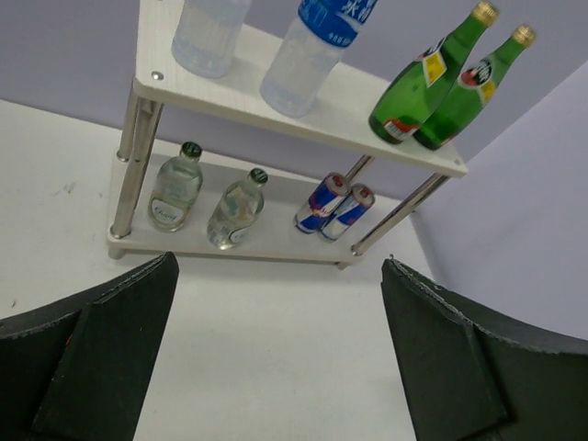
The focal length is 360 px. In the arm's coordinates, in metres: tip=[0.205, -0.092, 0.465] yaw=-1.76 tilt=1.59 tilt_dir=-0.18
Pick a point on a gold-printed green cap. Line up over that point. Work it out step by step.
Gold-printed green cap: pixel (482, 16)
Where the gripper would land: (114, 439)
Gap right in the picture ≈ 0.193 m
Gap up in the picture ≈ 0.341 m
Picture right, in the arm's axes = (cos(yaw), sin(yaw)) = (cos(-1.76), sin(-1.76)) = (-0.188, -0.982)
Picture up, in the arm's axes = (-sin(yaw), cos(yaw)) = (0.982, -0.188)
Move = gap right × picture right + gap up × picture up = 0.193 × (-0.188, -0.982) + 0.341 × (0.982, -0.188) = (0.299, -0.254) m
Target = tip + move = (0.205, -0.092) + (0.299, -0.254) = (0.504, -0.346) m
Distance to move = √(0.299² + (-0.254)²) = 0.392 m
Lined up before moving (within 0.02 m)? 0.392 ≥ 0.02, so no
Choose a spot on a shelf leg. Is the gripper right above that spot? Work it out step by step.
Shelf leg: pixel (150, 109)
Where the gripper would land: (114, 439)
Gap right in the picture ≈ -0.088 m (measured in the arm's xy plane; from this camera angle, the point appears right of the landing spot)
Gap up in the picture ≈ 0.246 m
Picture right, in the arm's axes = (cos(yaw), sin(yaw)) = (cos(-1.76), sin(-1.76)) = (-0.188, -0.982)
Picture up, in the arm's axes = (-sin(yaw), cos(yaw)) = (0.982, -0.188)
Move = gap right × picture right + gap up × picture up = -0.088 × (-0.188, -0.982) + 0.246 × (0.982, -0.188) = (0.258, 0.040) m
Target = tip + move = (0.205, -0.092) + (0.258, 0.040) = (0.463, -0.052) m
Distance to move = √(0.258² + 0.040²) = 0.261 m
Lined up (within 0.02 m)? 0.261 ≥ 0.02, so no
